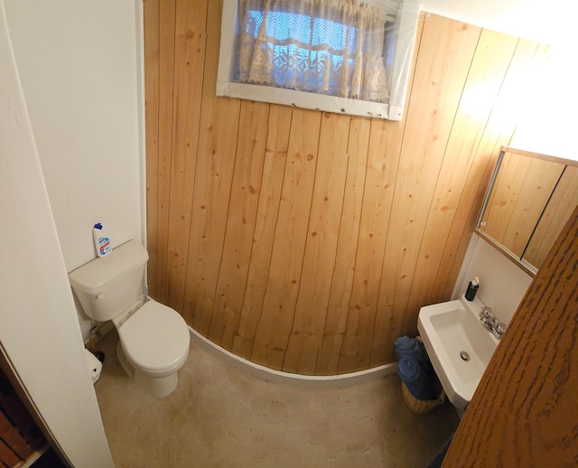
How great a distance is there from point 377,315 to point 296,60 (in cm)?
151

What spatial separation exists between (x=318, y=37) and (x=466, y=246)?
1446mm

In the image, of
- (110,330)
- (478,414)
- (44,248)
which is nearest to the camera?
(478,414)

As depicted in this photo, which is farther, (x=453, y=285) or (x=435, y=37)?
(x=453, y=285)

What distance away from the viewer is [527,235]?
1.24m

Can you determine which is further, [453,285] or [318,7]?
[453,285]

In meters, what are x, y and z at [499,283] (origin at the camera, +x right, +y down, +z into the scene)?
(1.20, 0.28, 1.48)

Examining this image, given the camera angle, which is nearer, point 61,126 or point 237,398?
point 61,126

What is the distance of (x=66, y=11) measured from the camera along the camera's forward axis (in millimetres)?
1109

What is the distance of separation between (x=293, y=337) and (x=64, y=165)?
1.58m

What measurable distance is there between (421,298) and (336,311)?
598mm

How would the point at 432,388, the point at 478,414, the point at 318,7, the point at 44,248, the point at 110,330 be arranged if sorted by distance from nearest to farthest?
1. the point at 478,414
2. the point at 44,248
3. the point at 318,7
4. the point at 432,388
5. the point at 110,330

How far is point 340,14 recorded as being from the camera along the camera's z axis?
3.53ft

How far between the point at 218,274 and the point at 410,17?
5.31 ft

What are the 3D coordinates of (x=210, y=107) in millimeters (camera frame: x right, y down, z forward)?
(-400, -649, 1322)

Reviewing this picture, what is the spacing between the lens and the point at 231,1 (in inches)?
44.1

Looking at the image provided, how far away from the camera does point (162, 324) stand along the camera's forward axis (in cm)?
162

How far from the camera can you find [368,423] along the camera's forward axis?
165cm

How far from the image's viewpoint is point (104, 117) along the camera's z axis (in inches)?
54.1

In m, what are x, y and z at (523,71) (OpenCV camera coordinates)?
(1.12, -0.77, 1.23)

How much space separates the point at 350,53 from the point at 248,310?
1491mm

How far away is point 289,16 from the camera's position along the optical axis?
3.58ft

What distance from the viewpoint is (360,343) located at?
1766 millimetres
